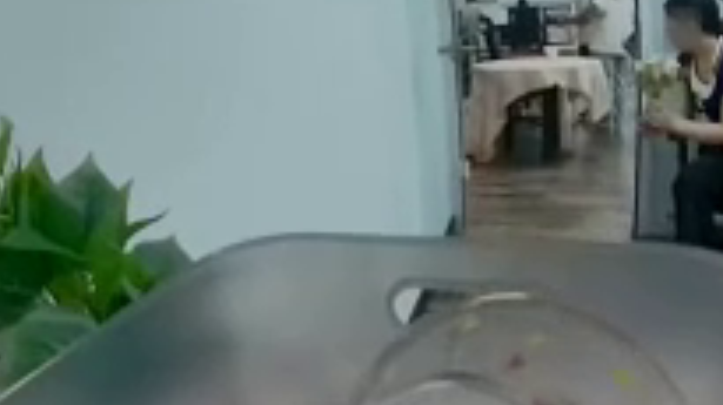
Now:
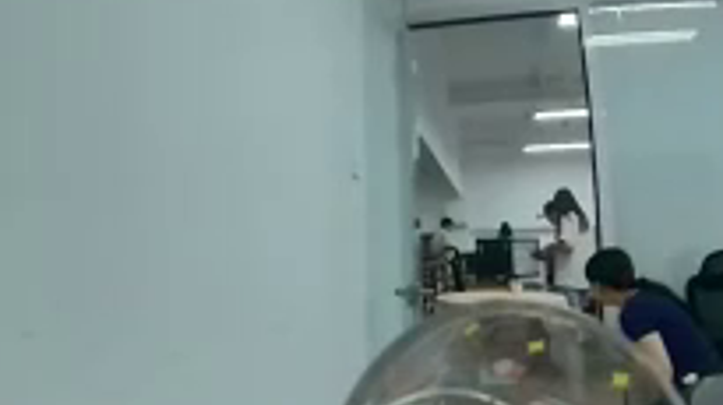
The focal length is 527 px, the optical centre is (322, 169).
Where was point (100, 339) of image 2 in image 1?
[190, 84]
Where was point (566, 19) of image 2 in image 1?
out of view
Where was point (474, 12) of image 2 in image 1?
out of view
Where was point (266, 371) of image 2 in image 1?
[330, 121]
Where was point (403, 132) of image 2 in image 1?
out of view
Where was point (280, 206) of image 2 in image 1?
out of view
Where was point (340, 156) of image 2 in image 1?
out of view
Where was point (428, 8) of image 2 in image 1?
out of view
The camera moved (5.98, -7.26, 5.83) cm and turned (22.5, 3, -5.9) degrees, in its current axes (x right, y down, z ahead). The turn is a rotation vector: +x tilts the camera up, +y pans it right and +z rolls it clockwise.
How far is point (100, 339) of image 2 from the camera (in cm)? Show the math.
In image 1: (190, 84)
Lens distortion: too large to triangulate
Depth ~ 58.7 cm
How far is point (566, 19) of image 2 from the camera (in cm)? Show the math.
In image 1: out of view, so can't triangulate
Depth ~ 241.6 cm
